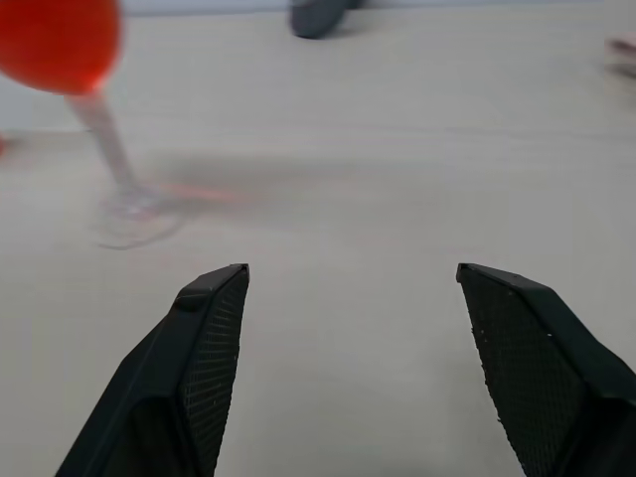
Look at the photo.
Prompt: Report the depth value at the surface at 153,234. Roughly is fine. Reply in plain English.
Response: The z-distance from the camera to the surface at 153,234 is 10 in.

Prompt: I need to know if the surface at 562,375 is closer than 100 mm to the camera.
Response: yes

